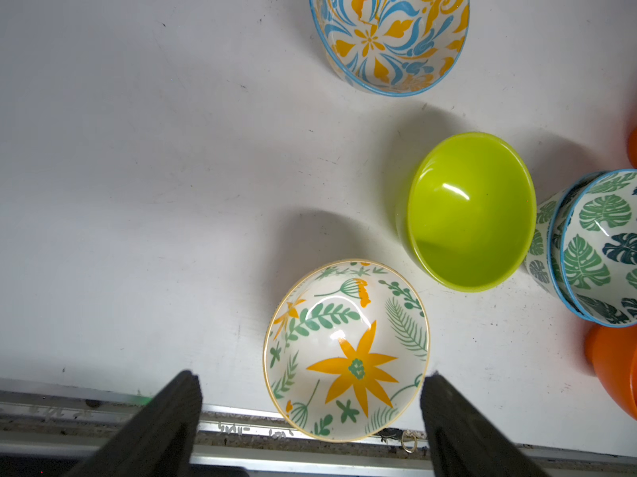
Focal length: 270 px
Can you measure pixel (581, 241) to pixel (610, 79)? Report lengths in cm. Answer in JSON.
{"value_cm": 17.9}

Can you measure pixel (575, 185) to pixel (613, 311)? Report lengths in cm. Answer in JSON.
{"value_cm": 10.4}

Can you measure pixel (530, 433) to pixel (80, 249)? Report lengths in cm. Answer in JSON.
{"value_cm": 45.5}

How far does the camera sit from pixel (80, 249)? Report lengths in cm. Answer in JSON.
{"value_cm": 19.4}

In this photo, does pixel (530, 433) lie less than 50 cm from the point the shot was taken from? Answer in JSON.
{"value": true}

